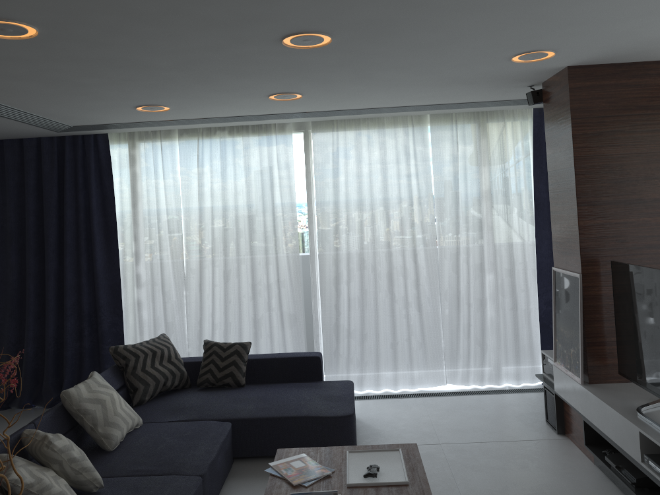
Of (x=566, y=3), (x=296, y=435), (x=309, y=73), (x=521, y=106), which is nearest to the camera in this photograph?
(x=566, y=3)

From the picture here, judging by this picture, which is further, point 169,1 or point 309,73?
point 309,73

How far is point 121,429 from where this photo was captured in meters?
3.73

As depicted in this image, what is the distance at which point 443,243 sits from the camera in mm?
5461

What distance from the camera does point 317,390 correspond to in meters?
4.64

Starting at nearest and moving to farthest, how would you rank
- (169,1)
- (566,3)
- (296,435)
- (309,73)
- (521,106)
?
(169,1) → (566,3) → (309,73) → (296,435) → (521,106)

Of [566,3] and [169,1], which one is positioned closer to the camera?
[169,1]

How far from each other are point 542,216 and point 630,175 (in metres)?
1.69

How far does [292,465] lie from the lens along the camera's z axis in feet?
10.5

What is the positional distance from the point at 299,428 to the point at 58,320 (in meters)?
2.86

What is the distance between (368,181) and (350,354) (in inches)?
63.7

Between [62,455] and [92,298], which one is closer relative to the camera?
[62,455]

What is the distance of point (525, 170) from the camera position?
213 inches

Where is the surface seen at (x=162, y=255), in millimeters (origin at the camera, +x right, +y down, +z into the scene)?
(-1596, 76, 5560)

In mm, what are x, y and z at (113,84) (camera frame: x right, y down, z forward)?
(-1347, -1011, 3551)

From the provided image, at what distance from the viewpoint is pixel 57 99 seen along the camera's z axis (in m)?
3.89

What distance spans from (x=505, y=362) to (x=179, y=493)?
3446mm

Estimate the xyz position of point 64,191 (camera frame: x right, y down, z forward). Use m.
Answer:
(-2.52, -0.53, 5.49)

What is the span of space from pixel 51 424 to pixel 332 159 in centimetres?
313

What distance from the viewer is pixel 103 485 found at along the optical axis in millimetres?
3198

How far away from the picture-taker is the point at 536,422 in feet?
15.1

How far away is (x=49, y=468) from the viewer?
3.03 metres

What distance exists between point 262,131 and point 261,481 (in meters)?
3.08
